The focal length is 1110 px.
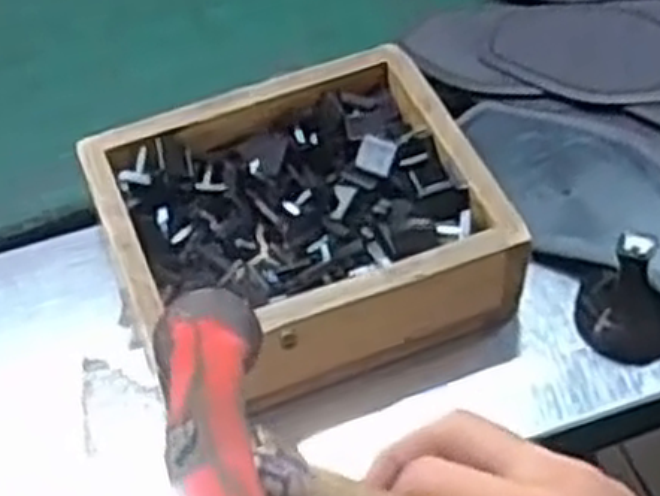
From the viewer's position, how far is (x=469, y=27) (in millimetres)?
693

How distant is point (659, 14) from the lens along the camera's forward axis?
644mm

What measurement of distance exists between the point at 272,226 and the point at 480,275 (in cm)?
11.2

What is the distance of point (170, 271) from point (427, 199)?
130 millimetres

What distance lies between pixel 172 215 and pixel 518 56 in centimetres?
23.9

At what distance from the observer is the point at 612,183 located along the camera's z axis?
0.581m

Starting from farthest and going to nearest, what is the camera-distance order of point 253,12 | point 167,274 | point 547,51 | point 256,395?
point 253,12, point 547,51, point 167,274, point 256,395

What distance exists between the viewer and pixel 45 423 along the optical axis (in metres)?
0.528

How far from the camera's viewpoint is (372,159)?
1.829ft

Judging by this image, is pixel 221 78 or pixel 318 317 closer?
pixel 318 317

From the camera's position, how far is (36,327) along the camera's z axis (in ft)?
1.843

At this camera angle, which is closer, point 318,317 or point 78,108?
point 318,317

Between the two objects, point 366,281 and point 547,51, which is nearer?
point 366,281

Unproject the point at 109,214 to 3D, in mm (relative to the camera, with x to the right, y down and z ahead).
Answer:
(-105, -16, 528)

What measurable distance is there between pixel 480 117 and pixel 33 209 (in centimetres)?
26.1

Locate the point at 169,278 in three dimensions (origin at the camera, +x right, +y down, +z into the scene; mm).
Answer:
(-78, 15, 543)

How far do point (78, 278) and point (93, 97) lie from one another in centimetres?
15.2

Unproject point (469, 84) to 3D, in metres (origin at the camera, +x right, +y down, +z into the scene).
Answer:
(0.082, -0.097, 0.659)

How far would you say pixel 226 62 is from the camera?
27.58 inches

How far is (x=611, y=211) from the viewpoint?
0.575m

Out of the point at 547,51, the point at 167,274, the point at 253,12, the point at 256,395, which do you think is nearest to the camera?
the point at 256,395

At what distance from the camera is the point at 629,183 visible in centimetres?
57.6

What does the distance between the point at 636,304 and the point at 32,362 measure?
0.296 meters
